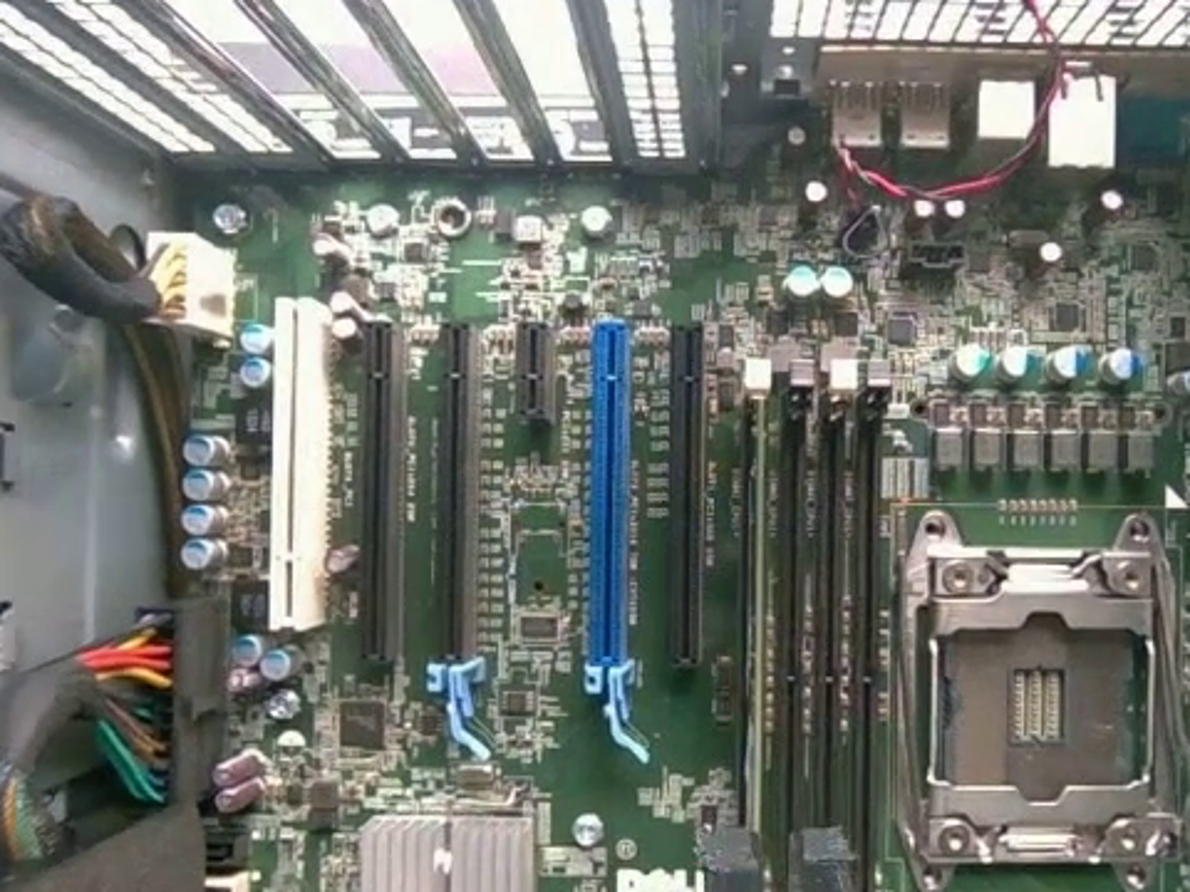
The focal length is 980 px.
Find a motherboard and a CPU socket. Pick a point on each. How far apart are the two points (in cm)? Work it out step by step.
Motherboard: pixel (660, 516), depth ≈ 26.7 cm
CPU socket: pixel (1035, 652), depth ≈ 26.4 cm
Gap in the image plane ≈ 10.8 cm
Depth gap = 26.7 − 26.4 = 0.3 cm
Distance = √(gap in the image plane² + depth gap²) = √(10.8² + 0.3²) = 10.8 cm
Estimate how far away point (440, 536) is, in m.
0.260
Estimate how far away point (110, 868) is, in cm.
20.4
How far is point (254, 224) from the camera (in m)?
0.267
